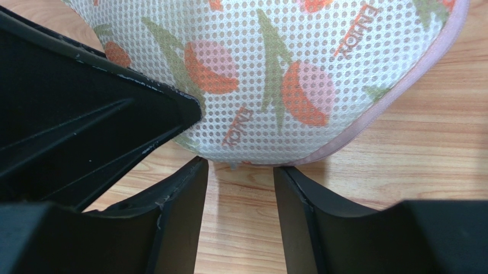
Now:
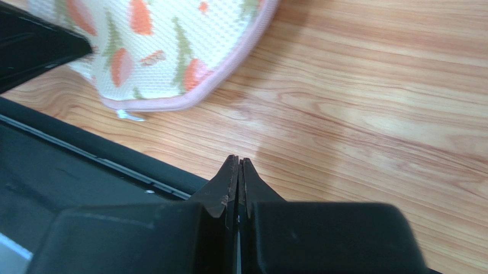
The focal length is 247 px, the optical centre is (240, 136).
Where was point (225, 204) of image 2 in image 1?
on the gripper
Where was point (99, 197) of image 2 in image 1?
out of view
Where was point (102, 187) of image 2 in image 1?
out of view
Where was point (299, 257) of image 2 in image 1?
on the gripper
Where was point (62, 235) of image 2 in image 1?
on the gripper
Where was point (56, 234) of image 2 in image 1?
on the gripper
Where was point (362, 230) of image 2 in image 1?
on the gripper
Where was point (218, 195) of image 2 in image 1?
on the gripper
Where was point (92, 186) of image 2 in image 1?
out of view
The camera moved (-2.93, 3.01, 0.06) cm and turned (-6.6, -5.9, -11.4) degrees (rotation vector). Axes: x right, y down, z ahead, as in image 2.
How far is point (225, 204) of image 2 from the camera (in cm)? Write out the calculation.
In image 1: it moves with the camera, so can't triangulate
Depth by eye ≈ 7.9 cm
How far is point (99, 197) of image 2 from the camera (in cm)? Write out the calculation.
In image 1: out of view, so can't triangulate
Depth by eye ≈ 22.3 cm
